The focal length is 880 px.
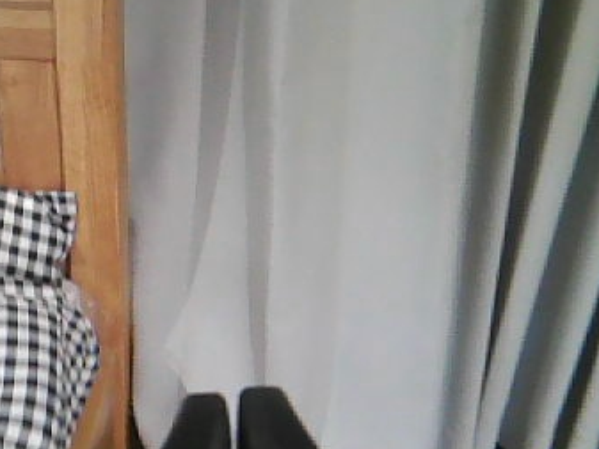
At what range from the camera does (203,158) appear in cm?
106.1

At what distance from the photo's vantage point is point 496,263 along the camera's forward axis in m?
1.21

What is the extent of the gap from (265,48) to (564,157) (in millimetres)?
436

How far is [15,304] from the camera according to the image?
0.83 metres

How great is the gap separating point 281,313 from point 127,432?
0.26 meters

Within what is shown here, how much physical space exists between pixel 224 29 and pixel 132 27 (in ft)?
0.35

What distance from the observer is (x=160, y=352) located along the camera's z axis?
110.6 cm

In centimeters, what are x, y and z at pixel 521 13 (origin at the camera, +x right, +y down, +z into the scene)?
(25.8, -24.8, 106.5)

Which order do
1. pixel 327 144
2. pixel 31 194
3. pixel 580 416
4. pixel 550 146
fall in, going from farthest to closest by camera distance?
pixel 580 416
pixel 550 146
pixel 327 144
pixel 31 194

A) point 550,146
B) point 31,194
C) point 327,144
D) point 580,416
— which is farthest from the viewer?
point 580,416

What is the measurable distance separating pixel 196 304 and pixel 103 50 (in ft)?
1.19

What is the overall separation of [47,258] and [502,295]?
0.64 metres

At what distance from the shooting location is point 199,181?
106.9cm

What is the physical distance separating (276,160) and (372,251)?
0.599 ft

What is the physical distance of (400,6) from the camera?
0.98 m

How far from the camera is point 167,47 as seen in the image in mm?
1014

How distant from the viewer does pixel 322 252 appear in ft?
3.52

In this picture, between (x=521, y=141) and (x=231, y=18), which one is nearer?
(x=231, y=18)

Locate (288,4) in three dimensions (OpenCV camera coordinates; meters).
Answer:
(-0.012, -0.231, 0.928)

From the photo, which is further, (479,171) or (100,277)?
(479,171)

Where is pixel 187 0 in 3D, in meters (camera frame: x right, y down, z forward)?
(-0.128, -0.255, 1.000)

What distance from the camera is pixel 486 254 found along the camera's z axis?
120.5 centimetres
